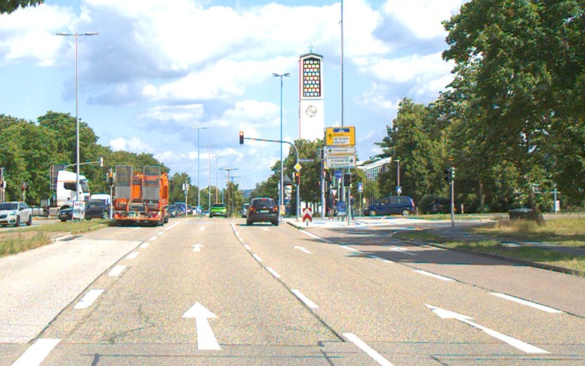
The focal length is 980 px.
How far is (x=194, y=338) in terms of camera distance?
10998mm

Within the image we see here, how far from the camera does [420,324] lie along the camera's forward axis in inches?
505

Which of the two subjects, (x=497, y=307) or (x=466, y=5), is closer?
(x=497, y=307)

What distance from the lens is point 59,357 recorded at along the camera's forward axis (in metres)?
9.49

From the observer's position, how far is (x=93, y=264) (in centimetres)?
2320

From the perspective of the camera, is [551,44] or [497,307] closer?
[497,307]

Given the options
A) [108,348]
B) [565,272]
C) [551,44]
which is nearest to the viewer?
[108,348]

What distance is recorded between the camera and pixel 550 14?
117 ft

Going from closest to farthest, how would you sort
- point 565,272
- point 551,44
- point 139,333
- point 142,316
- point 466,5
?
point 139,333, point 142,316, point 565,272, point 551,44, point 466,5

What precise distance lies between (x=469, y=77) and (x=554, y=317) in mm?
31845

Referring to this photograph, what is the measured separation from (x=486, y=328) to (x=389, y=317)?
1489 millimetres

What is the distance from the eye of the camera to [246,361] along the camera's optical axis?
941 centimetres

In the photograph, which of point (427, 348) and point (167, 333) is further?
point (167, 333)

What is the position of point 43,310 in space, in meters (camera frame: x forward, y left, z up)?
(13.47, 3.49, -1.71)

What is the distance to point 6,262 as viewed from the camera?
925 inches

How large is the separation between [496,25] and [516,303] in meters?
20.0

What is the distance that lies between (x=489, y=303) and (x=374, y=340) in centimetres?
514

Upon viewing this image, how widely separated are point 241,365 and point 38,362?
1.95 metres

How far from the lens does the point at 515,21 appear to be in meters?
34.1

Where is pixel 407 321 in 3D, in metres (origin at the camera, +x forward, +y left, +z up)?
(13.11, -1.51, -1.75)

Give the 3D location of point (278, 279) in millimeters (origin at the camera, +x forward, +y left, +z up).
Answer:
(19948, 299, -1874)

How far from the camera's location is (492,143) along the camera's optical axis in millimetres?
45657

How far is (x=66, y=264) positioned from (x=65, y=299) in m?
8.19
